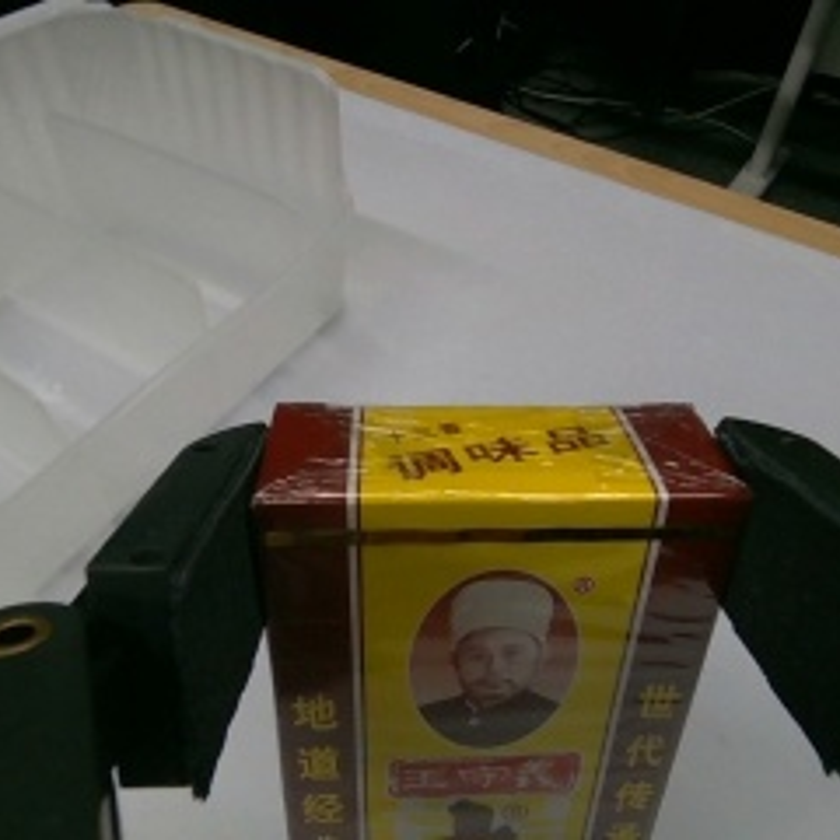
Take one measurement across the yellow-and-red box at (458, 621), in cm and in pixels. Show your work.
Real span ≈ 5.2 cm
Opposite edges: (271, 621), (712, 621)
Span in the image = 712 - 271 = 441 px
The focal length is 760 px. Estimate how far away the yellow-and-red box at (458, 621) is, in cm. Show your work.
Distance from the camera = focal length · real span / span in the image = 760 · 5.2 / 441 = 9.0 cm
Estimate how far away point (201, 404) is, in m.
0.25
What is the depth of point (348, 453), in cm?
9.0
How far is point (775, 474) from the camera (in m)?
0.08
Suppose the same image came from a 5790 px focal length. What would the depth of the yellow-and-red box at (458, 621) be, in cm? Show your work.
Distance from the camera = focal length · real span / span in the image = 5790 · 5.2 / 441 = 68.3 cm
